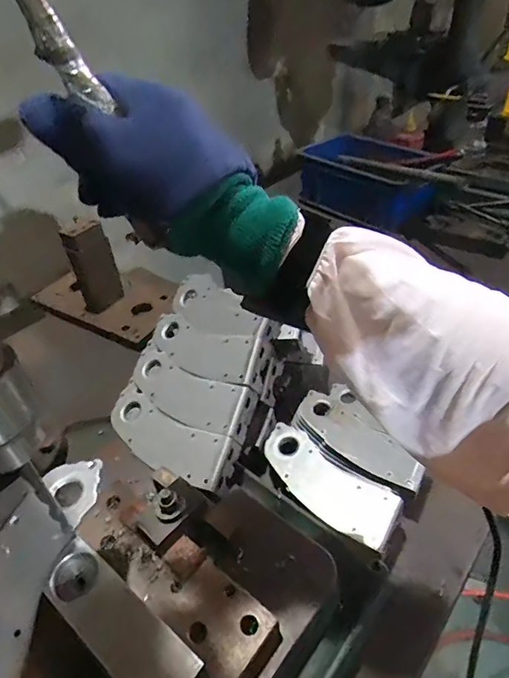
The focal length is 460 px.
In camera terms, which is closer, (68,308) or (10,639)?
(10,639)

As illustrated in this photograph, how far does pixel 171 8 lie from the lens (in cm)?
153.0

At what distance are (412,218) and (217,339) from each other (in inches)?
23.96

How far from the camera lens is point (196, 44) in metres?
1.572

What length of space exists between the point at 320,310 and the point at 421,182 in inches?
28.98

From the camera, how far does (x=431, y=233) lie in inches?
39.56

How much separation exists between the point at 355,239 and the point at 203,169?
9.8 cm

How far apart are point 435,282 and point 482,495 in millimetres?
145

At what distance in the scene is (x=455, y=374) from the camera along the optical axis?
0.270m

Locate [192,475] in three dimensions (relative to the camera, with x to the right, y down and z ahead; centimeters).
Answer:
(-6.7, 14.8, 50.3)

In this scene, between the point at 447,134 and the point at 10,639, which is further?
the point at 447,134

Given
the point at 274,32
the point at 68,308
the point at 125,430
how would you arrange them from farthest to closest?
the point at 274,32, the point at 68,308, the point at 125,430

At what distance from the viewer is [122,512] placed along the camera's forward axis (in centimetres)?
46.0

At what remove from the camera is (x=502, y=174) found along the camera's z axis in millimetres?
1076

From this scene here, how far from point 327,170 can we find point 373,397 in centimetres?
87.1

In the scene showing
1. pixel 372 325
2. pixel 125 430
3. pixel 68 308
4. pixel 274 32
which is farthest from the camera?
pixel 274 32

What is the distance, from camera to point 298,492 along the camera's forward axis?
1.709ft

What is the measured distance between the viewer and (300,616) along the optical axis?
0.400 metres

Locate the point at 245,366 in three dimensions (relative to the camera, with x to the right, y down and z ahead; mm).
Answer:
(-11, 32, 551)

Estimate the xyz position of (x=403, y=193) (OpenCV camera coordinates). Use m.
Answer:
(0.305, -0.299, 0.948)

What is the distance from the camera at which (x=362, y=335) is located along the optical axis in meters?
0.286

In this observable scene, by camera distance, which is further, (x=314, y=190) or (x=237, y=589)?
(x=314, y=190)

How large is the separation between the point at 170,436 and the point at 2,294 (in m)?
0.878
